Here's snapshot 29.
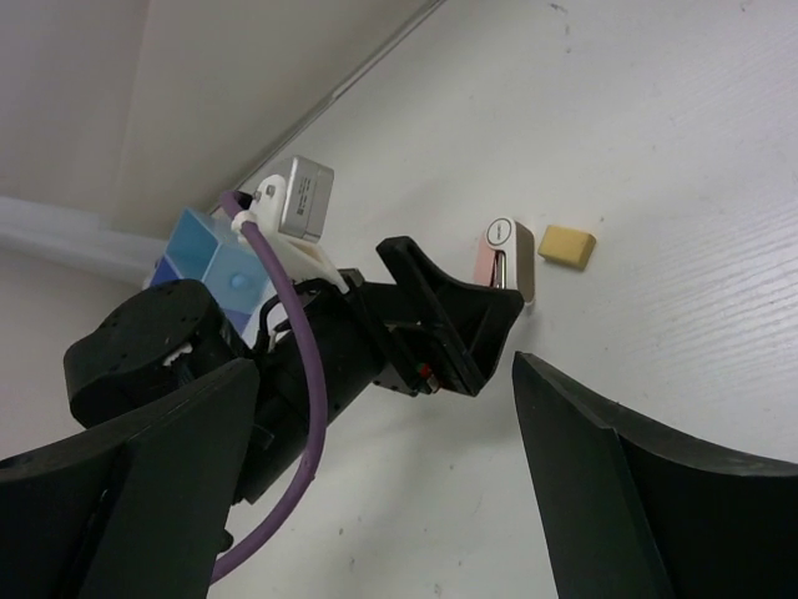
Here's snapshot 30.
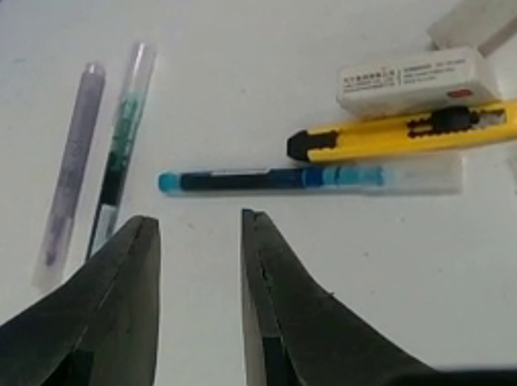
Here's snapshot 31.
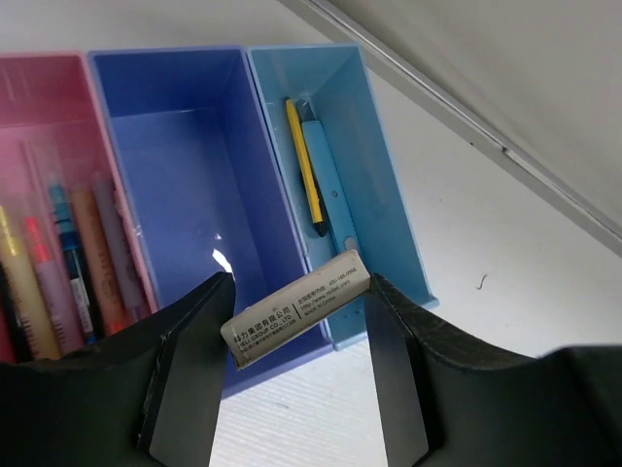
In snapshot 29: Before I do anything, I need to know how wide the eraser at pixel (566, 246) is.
3.4 cm
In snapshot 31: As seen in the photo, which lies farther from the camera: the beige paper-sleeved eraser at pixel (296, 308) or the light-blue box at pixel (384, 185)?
The light-blue box
